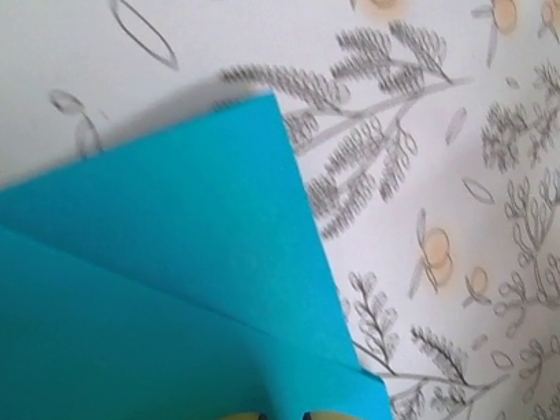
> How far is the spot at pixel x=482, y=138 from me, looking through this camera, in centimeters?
It's about 13.6 centimeters away.
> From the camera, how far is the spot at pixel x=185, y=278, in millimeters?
It's 84 millimeters away.
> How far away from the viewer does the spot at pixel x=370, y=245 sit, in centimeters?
About 11.2 centimeters.
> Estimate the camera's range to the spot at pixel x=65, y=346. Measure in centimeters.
The depth is 7.3 centimeters.
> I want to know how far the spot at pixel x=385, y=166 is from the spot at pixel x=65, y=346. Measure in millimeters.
72 millimeters or so.
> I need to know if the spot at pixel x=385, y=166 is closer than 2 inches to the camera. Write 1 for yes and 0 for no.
0
